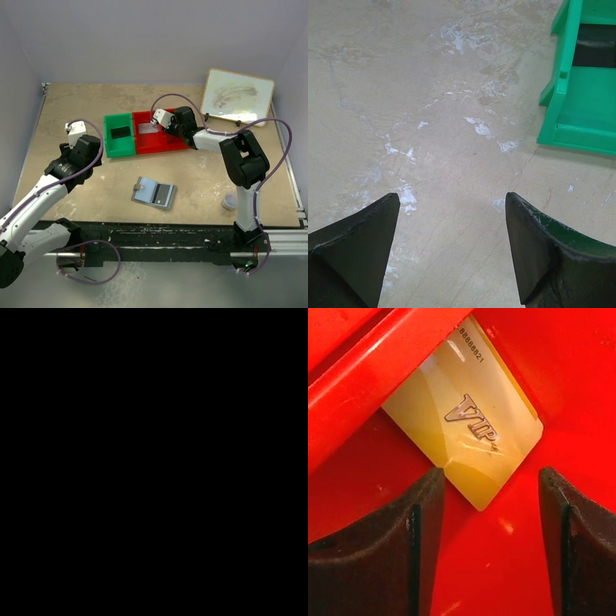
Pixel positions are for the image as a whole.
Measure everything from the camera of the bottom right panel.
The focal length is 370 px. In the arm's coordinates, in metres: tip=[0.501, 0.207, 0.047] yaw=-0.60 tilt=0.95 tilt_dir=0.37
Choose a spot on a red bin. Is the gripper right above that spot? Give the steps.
Red bin: pixel (592, 374)
Going straight down, the gripper lands at: (462, 464)
Gap right in the picture ≈ 0.028 m
Gap up in the picture ≈ 0.040 m
Picture right, in the arm's axes = (cos(yaw), sin(yaw)) = (cos(-0.60), sin(-0.60)) = (0.825, -0.565)
Picture up, in the arm's axes = (-sin(yaw), cos(yaw)) = (0.565, 0.825)
Move = gap right * picture right + gap up * picture up = 0.028 * (0.825, -0.565) + 0.040 * (0.565, 0.825) = (0.046, 0.017) m
Goal = tip + move = (0.501, 0.207) + (0.046, 0.017) = (0.547, 0.224) m
Distance to move = sqrt(0.046^2 + 0.017^2) = 0.049 m
Lined up (within 0.02 m)? 0.049 >= 0.02, so no
